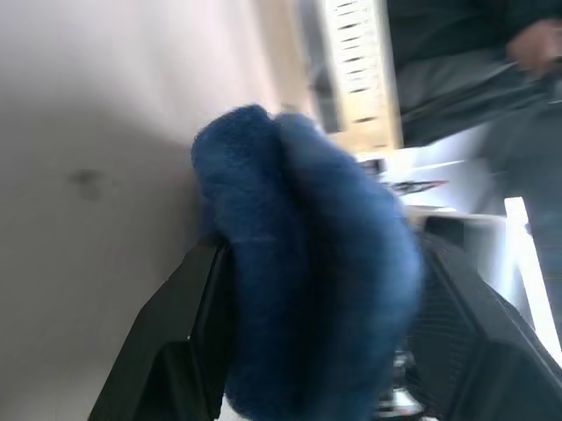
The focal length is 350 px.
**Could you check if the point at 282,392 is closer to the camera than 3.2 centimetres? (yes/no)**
no

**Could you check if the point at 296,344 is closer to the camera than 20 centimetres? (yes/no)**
yes

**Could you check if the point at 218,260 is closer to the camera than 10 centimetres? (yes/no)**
yes

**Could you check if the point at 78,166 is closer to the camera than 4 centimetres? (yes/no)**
no

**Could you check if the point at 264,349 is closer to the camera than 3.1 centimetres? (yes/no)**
no

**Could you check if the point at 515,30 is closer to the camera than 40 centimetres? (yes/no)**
no

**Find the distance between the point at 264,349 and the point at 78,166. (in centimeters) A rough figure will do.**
6

